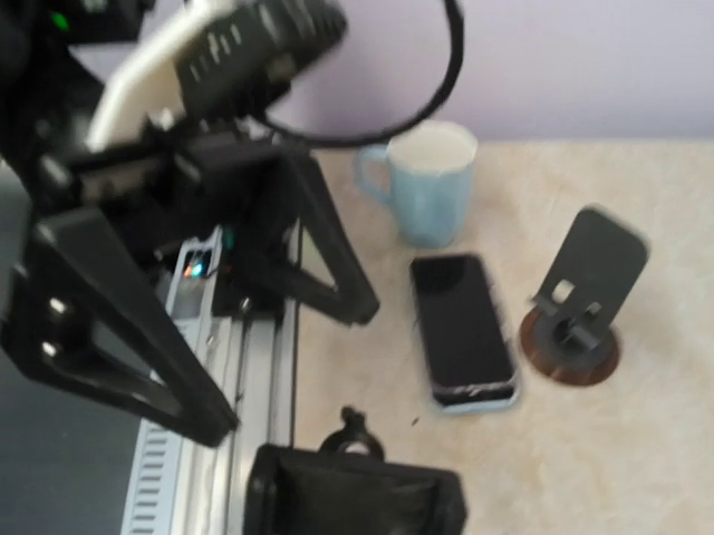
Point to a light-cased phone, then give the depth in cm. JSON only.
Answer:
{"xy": [462, 329], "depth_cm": 48.5}

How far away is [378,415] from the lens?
0.46 meters

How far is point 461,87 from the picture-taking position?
711mm

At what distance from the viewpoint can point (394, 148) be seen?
537 millimetres

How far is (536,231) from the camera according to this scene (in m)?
0.60

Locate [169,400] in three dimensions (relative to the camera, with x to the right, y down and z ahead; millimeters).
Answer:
(-57, 41, 169)

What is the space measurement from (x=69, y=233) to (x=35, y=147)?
3.17 inches

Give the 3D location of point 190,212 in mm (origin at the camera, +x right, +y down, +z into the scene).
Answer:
(-64, -22, 220)

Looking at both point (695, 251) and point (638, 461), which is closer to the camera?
point (638, 461)

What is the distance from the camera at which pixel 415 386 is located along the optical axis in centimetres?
47.3

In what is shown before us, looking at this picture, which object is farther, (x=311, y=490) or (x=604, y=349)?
(x=604, y=349)

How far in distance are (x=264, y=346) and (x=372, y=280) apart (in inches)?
4.91

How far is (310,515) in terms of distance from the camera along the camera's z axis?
18.2 cm

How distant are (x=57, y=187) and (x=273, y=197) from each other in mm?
99

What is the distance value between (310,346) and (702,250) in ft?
1.42

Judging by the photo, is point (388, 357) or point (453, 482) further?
point (388, 357)

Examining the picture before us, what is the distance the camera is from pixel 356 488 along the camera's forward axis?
0.18 meters

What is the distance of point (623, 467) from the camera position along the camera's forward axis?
0.41 meters
